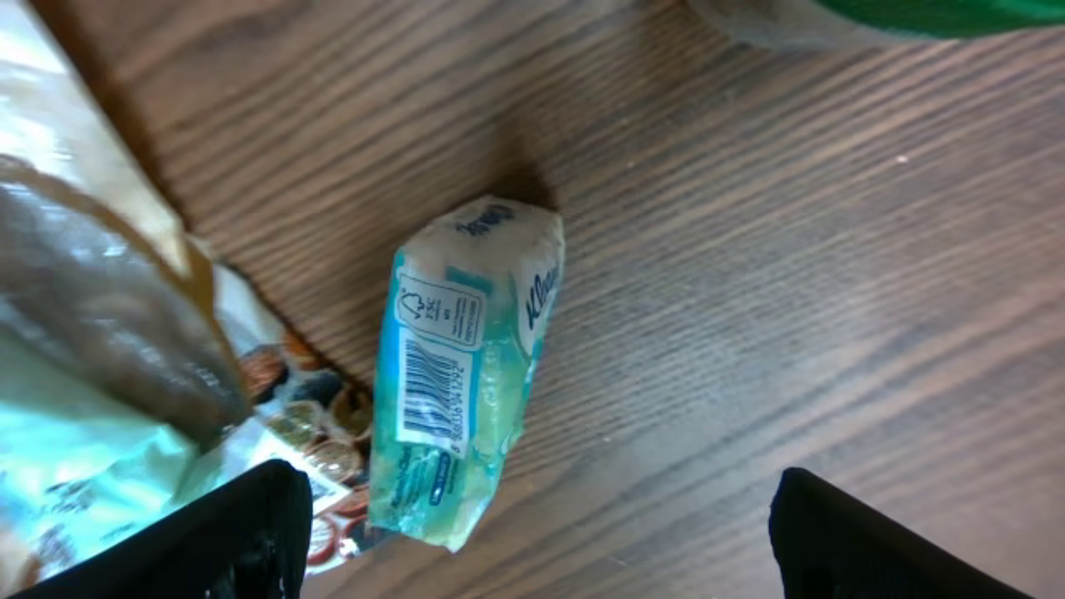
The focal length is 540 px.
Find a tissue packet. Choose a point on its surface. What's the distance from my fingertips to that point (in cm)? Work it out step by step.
Where the fingertips would meet: at (529, 492), depth ≈ 9.5 cm
Tissue packet: at (478, 265), depth ≈ 10.1 cm
Forward = object depth - fingertip depth = 10.1 - 9.5 = 0.6 cm
Right of the fingertips ≈ -0.9 cm
Down from the fingertips ≈ -4.0 cm
Straight-line distance = √(forward² + right² + down²) = √(0.6² + (-0.9)² + (-4.0)²) = 4.1 cm
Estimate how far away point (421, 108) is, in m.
0.14
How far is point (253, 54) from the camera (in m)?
0.13
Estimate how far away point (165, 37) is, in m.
0.13
